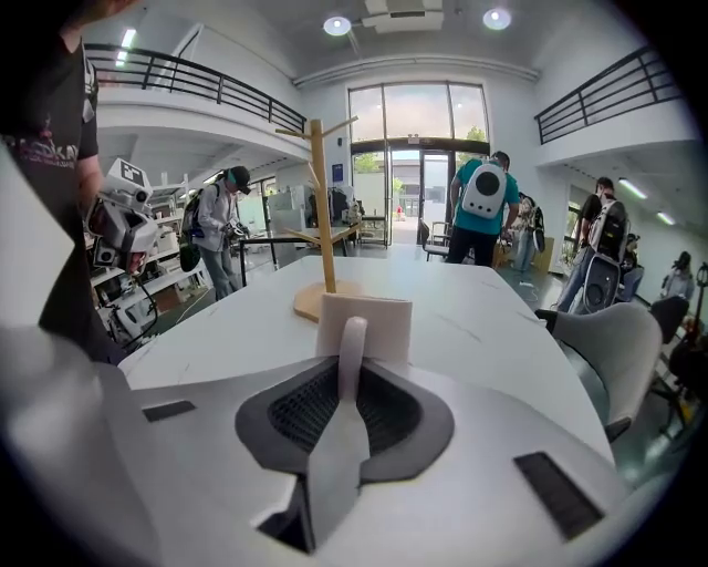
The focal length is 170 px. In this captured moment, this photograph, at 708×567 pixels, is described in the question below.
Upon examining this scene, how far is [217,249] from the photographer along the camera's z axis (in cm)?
136.6

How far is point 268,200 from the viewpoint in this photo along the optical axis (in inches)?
160.26

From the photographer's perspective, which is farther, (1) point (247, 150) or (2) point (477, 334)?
(1) point (247, 150)

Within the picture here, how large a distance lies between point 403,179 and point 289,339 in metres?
4.305

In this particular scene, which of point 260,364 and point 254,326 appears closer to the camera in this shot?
point 260,364

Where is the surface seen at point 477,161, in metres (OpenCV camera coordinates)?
(1.039, -0.975, 1.013)

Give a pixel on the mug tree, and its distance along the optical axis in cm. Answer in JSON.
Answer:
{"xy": [322, 210], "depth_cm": 27.6}

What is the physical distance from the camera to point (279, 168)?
4.031m

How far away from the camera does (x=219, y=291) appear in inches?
58.80

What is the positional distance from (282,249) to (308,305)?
3549 millimetres

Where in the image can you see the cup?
[364, 325]

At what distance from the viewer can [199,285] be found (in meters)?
2.475

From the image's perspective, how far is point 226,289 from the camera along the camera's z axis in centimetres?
153.0

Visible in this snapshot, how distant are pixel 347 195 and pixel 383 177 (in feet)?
3.156

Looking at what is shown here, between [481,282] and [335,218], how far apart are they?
3.920 metres

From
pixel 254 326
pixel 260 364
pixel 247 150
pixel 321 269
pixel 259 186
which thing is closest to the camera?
pixel 260 364

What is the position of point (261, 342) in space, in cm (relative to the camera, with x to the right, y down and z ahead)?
(-13.7, 9.7, 22.9)

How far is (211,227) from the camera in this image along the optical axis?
1.233 m

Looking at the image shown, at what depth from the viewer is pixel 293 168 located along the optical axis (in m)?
3.922
